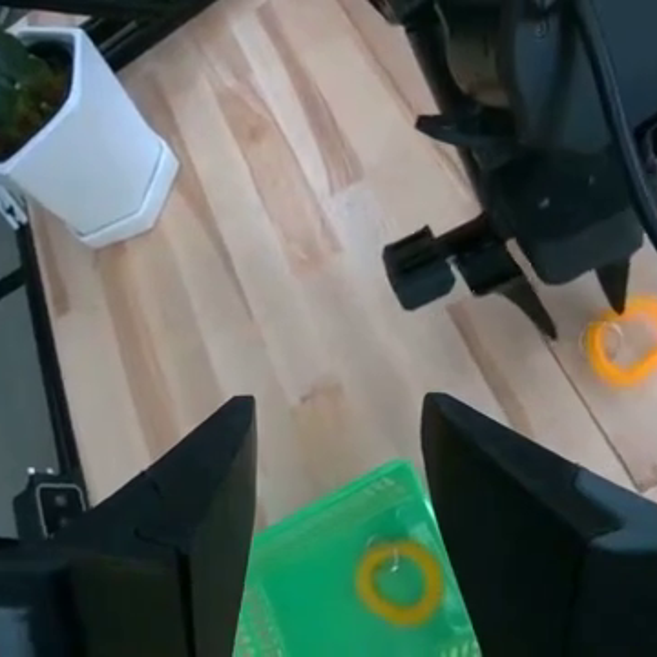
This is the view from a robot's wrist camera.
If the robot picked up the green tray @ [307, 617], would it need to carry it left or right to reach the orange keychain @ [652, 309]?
right

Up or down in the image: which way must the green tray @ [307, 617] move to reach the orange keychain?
up

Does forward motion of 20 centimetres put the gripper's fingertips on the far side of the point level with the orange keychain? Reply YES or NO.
NO

